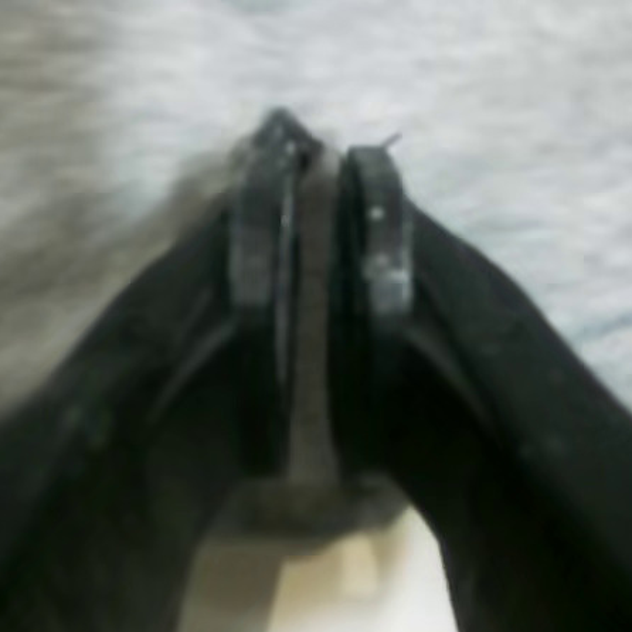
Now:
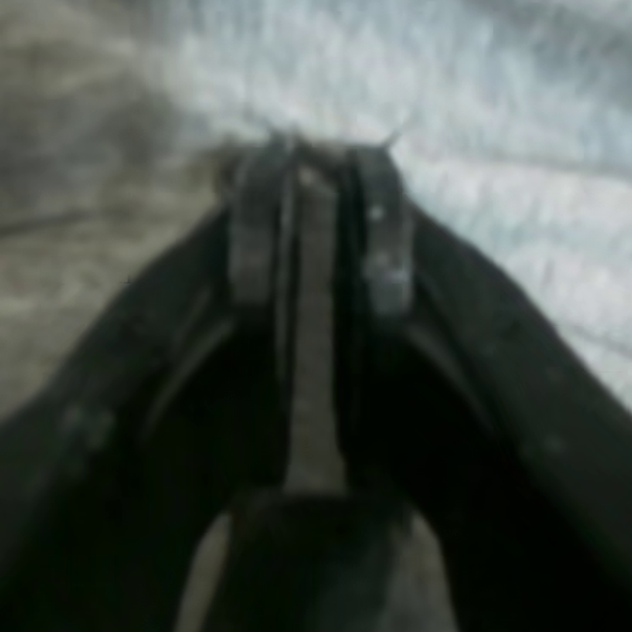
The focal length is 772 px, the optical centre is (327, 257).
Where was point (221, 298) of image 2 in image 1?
on the gripper
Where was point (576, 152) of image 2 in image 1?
out of view
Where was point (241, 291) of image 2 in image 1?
on the gripper
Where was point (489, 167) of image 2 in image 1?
out of view
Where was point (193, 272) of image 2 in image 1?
on the gripper
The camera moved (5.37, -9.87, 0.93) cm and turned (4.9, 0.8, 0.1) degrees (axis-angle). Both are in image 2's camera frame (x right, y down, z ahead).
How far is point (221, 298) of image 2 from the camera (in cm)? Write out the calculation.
Match in image 1: it moves with the camera, so can't triangulate
Estimated depth ≈ 8.6 cm
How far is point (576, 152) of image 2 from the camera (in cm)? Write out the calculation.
Match in image 1: out of view, so can't triangulate
Estimated depth ≈ 12.7 cm
